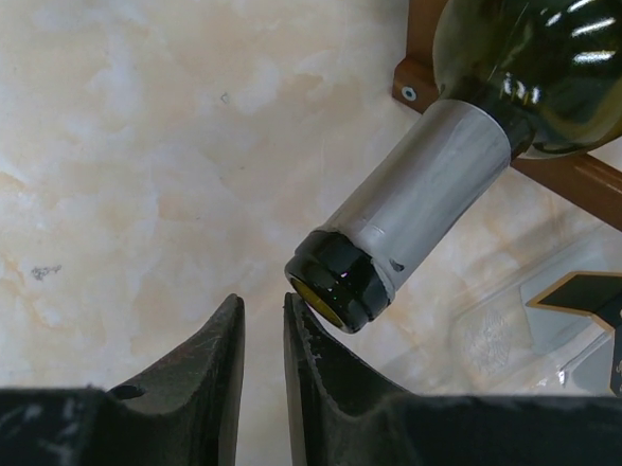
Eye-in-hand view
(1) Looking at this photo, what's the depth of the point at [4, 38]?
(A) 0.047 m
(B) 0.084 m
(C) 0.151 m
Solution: (C)
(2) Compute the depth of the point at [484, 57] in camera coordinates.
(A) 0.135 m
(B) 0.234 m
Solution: (A)
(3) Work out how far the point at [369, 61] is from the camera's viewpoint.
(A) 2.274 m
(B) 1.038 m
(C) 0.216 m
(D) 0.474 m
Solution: (C)
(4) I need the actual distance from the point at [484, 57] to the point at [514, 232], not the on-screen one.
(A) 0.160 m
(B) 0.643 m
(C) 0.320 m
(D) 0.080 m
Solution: (A)
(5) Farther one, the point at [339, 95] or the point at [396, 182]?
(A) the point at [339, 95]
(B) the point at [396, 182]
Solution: (A)
